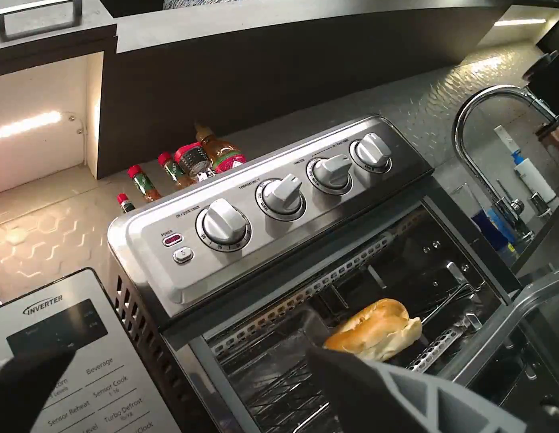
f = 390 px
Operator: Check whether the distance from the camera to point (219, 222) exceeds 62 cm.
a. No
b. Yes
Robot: a. No
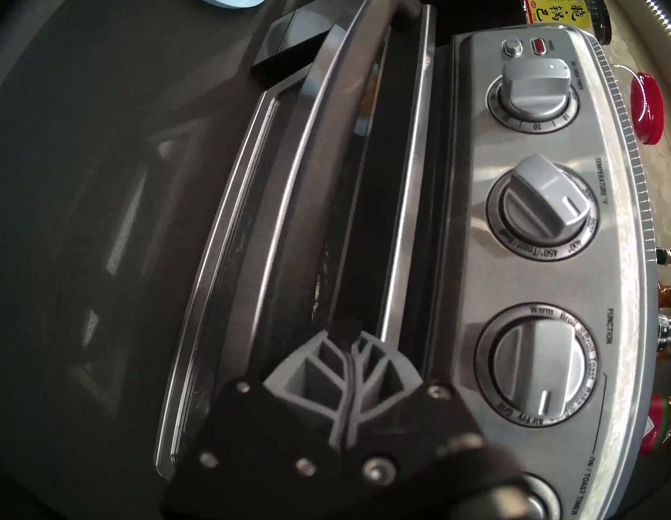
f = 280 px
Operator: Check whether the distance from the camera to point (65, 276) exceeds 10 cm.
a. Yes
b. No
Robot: a. Yes
